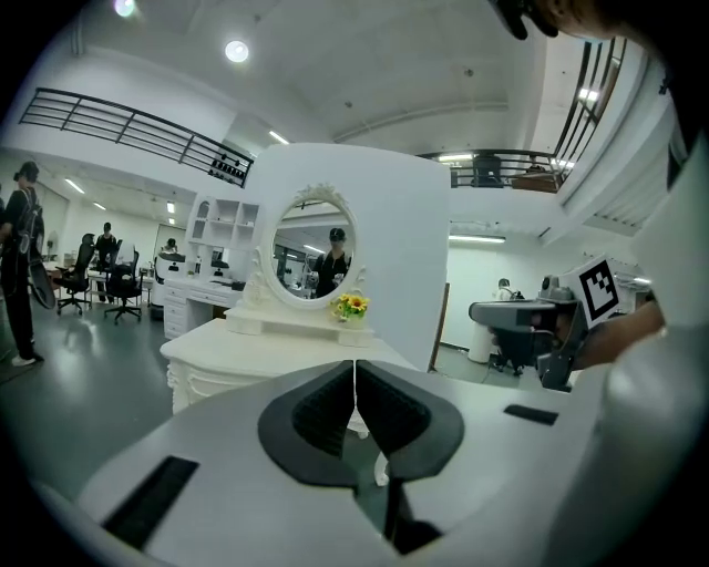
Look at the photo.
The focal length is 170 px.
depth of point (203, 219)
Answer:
1.70 m
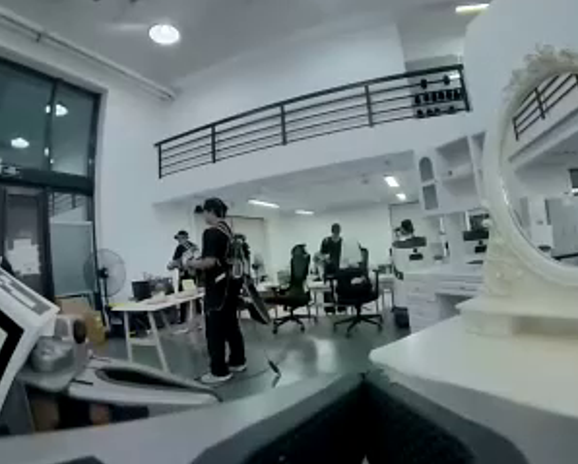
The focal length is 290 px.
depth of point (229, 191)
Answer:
5.68 m
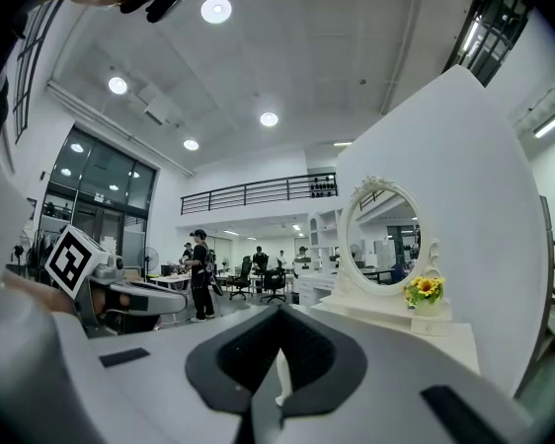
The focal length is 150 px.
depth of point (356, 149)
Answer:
2.32 m
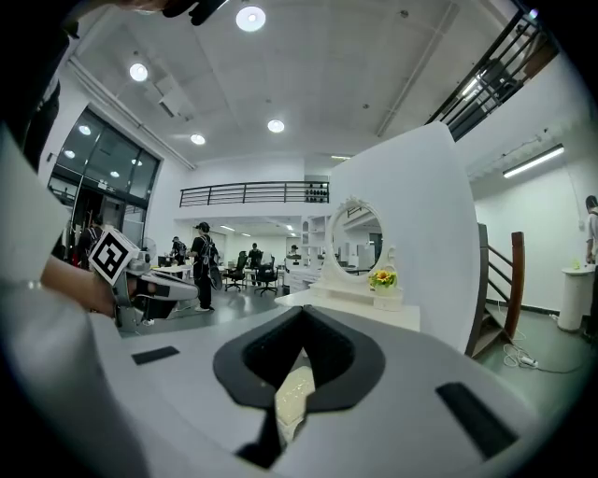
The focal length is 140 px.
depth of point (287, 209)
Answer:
4.80 m
